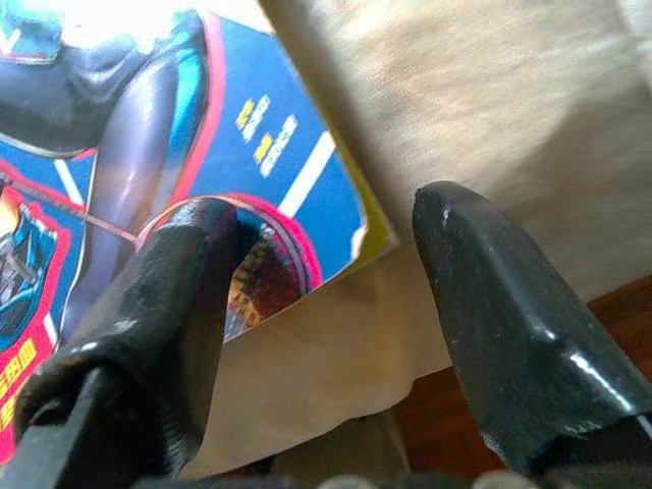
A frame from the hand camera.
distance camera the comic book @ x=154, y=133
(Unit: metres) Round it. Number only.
0.11
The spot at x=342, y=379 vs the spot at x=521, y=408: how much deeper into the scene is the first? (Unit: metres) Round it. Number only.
0.07
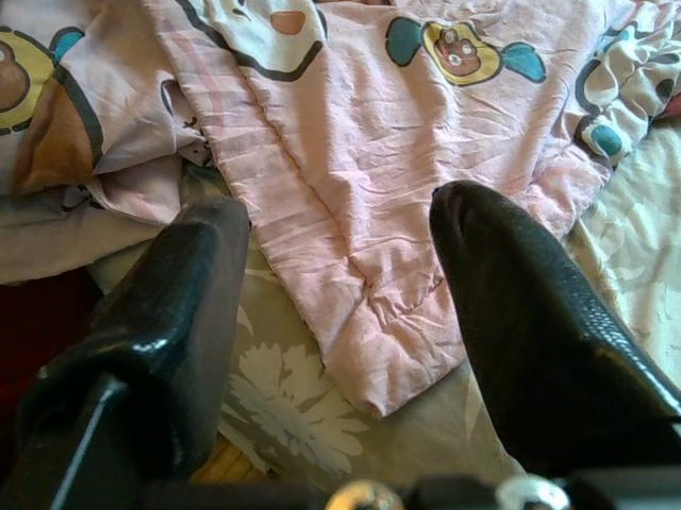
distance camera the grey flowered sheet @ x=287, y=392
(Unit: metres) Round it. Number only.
0.29
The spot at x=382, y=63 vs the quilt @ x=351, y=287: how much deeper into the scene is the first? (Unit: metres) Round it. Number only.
0.09
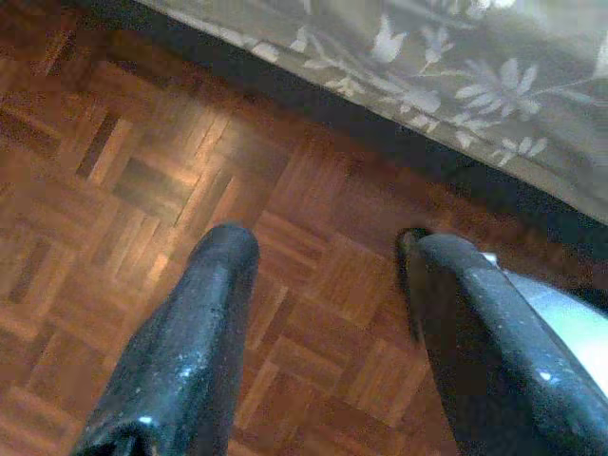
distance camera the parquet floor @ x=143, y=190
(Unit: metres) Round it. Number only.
0.68
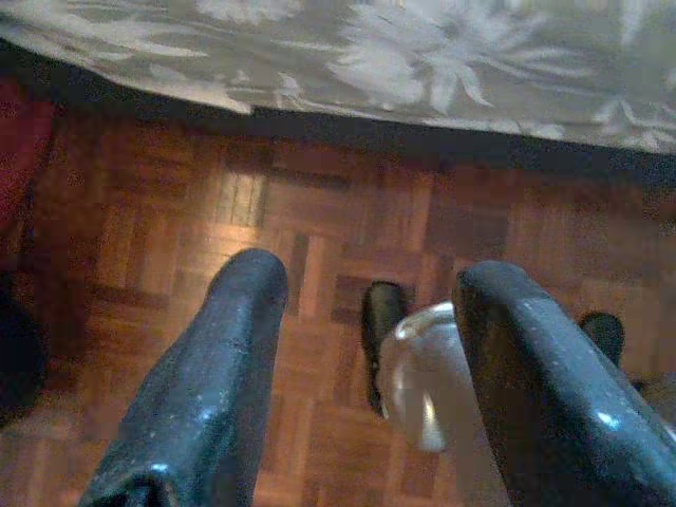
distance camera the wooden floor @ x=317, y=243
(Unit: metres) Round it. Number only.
0.70
